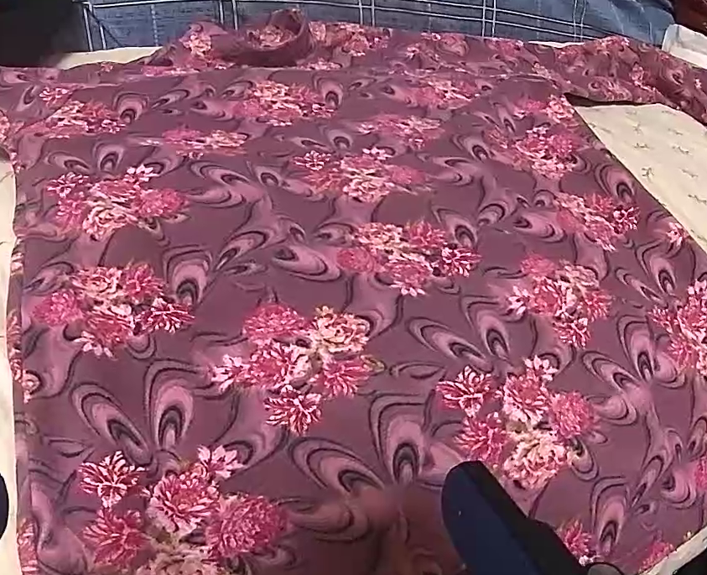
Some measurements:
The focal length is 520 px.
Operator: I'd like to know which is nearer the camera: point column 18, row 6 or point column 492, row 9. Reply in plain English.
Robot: Between point column 492, row 9 and point column 18, row 6, the nearer to the camera turns out to be point column 18, row 6.
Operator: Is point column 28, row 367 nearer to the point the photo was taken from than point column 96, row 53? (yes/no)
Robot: yes
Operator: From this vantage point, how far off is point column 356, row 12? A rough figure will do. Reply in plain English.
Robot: The depth of point column 356, row 12 is 503 mm.
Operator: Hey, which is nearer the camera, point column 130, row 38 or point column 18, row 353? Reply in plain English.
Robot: From the camera's viewpoint, the closer of point column 130, row 38 and point column 18, row 353 is point column 18, row 353.
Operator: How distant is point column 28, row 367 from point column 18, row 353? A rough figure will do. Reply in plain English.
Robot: The direct distance between point column 18, row 353 and point column 28, row 367 works out to 12 mm.
